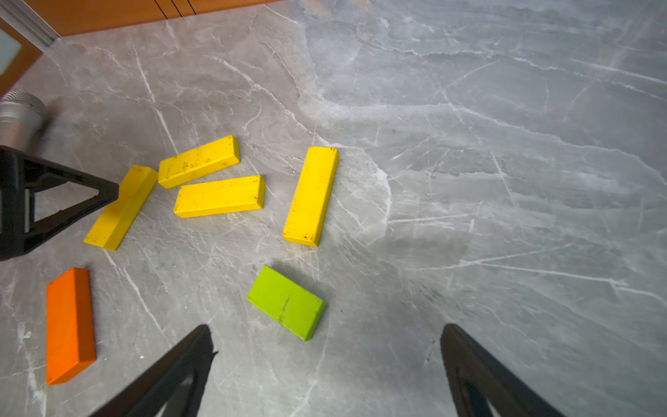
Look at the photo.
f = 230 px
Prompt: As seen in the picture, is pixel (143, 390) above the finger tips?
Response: no

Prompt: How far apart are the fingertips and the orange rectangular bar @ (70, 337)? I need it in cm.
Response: ~25.1 cm

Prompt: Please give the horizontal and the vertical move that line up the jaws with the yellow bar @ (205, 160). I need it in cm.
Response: left: 13.6 cm and up: 1.3 cm

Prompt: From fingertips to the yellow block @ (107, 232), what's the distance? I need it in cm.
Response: ~26.9 cm

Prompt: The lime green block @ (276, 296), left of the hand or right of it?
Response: left

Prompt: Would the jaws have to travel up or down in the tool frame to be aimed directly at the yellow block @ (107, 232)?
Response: down

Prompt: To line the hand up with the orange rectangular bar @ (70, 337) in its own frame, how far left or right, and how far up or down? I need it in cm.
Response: left: 22.1 cm and down: 9.8 cm

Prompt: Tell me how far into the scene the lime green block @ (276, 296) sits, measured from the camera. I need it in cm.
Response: ~18.3 cm

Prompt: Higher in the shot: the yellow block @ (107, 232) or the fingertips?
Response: the yellow block @ (107, 232)

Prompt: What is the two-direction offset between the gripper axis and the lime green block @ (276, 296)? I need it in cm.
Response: left: 4.0 cm and down: 5.4 cm

